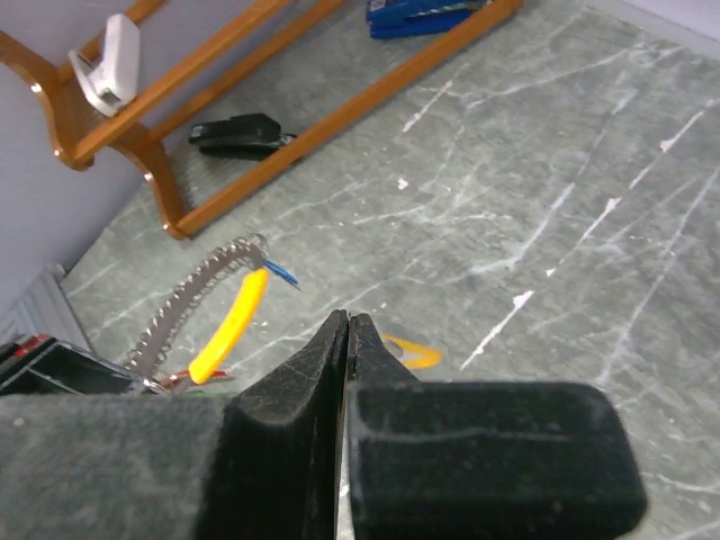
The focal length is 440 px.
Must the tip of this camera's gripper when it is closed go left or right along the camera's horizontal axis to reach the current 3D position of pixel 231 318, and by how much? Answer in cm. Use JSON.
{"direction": "left", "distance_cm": 8.1}

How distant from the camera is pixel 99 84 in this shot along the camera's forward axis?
426mm

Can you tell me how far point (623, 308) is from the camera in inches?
15.04

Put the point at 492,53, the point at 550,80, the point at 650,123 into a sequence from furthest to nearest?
1. the point at 492,53
2. the point at 550,80
3. the point at 650,123

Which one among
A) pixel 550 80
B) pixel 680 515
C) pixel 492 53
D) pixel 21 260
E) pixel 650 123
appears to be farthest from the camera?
pixel 21 260

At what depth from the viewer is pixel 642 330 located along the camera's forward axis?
1.222 ft

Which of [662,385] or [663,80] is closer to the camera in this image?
[662,385]

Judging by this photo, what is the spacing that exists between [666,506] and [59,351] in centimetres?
45.4

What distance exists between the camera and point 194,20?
45.8 cm

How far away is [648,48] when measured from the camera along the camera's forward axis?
43.0 centimetres

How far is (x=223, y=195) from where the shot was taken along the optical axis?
21.35 inches

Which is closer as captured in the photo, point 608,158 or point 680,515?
point 680,515

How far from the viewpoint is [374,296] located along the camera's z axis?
469mm

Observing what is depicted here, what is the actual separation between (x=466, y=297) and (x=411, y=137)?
0.195 metres

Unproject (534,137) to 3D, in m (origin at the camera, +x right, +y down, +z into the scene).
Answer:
(0.170, -0.132, 0.449)

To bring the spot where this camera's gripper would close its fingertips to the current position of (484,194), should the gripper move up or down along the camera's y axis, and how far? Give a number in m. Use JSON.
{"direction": "up", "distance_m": 0.091}

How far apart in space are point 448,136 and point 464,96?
51 mm

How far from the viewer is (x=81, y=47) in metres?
0.509

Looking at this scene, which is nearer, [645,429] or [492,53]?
[645,429]

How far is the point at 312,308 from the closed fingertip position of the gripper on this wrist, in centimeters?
34.9

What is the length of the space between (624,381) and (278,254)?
1.233 feet

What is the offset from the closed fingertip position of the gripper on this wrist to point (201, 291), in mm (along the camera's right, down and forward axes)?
(-117, 1, 170)

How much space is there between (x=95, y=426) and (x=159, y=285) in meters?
0.609

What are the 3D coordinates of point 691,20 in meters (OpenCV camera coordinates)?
(0.307, -0.234, 0.416)

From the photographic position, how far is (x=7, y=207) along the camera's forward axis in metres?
0.583

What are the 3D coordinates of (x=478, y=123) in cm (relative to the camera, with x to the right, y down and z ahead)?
(11.9, -15.5, 47.6)

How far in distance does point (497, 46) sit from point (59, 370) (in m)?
0.509
